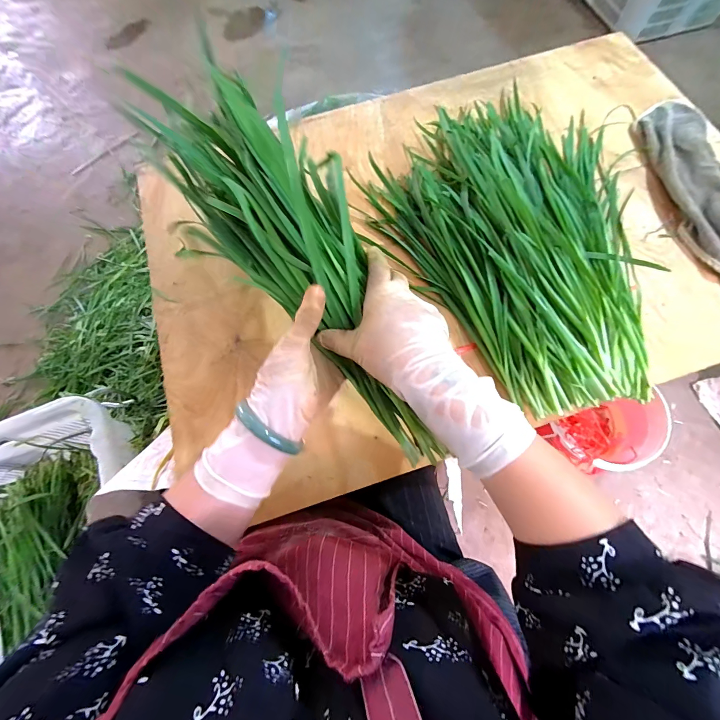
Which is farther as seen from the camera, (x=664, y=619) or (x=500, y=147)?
(x=500, y=147)

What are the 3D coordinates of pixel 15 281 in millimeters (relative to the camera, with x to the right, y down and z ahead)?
(-1250, -283, 1209)

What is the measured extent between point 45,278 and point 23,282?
0.066 m

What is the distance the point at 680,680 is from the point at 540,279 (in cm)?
35.9

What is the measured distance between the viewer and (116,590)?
0.734 ft

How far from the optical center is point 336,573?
0.242 metres

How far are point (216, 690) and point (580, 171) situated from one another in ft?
2.335

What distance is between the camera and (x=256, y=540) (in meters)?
0.371

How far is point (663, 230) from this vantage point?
1.579 feet

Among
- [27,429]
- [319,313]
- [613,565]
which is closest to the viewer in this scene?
[613,565]

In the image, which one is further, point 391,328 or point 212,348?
point 212,348

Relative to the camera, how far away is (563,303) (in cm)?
39.2

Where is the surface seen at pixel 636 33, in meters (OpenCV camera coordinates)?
(1.152, -1.361, 1.392)

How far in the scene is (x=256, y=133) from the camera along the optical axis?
1.105 ft

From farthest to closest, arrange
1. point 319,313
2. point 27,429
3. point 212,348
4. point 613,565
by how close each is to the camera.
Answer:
1. point 27,429
2. point 212,348
3. point 319,313
4. point 613,565

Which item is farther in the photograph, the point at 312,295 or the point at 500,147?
the point at 500,147

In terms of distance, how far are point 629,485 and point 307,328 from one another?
1027 millimetres

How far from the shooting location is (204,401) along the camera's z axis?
43.8 centimetres

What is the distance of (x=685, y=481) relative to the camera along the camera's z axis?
873 millimetres

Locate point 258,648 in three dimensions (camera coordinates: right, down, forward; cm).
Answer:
(-6.1, 17.3, 20.0)

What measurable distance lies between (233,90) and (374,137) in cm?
31.3

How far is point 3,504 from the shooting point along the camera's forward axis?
2.390 ft
